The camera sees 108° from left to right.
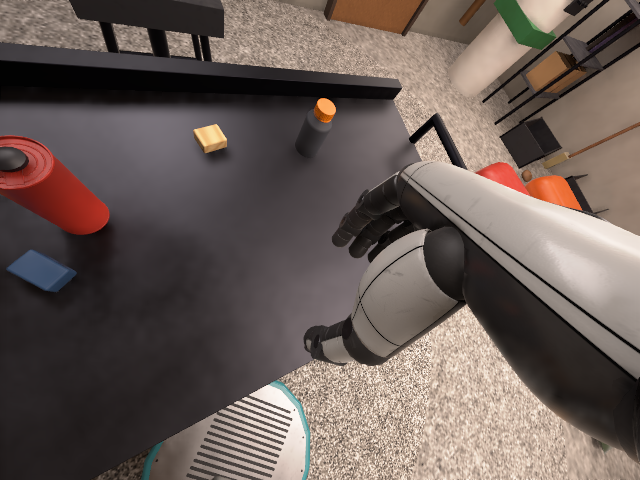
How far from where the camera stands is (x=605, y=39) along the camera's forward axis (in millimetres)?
2575

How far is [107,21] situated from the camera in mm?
763

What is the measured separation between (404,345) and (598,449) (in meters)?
3.597

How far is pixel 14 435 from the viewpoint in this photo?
307 millimetres

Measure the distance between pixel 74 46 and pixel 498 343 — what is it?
236.0 centimetres

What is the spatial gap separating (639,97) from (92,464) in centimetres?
492.8

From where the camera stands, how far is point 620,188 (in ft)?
9.495

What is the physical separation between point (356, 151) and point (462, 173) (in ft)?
2.069

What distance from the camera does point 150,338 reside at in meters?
0.389

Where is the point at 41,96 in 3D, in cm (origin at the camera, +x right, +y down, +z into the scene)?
(-51.7, -26.7, 43.3)

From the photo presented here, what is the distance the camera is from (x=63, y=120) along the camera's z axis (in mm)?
435

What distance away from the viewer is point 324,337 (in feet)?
0.533

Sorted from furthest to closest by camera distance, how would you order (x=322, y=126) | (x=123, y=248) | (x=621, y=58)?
(x=621, y=58) → (x=322, y=126) → (x=123, y=248)

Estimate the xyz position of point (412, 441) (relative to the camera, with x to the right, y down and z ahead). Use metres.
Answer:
(0.581, 1.266, 1.465)

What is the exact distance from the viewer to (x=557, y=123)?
3226 mm

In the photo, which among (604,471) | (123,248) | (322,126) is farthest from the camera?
(604,471)

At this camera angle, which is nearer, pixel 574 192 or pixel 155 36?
pixel 155 36

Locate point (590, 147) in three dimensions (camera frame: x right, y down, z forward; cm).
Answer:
(343.8, -117.6, 296.5)

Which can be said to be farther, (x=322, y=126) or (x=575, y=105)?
(x=575, y=105)

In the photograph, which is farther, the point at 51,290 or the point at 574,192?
the point at 574,192

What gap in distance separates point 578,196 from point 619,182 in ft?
1.810

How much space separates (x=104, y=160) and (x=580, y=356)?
2.076 feet

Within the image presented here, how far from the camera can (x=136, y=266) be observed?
1.348 feet
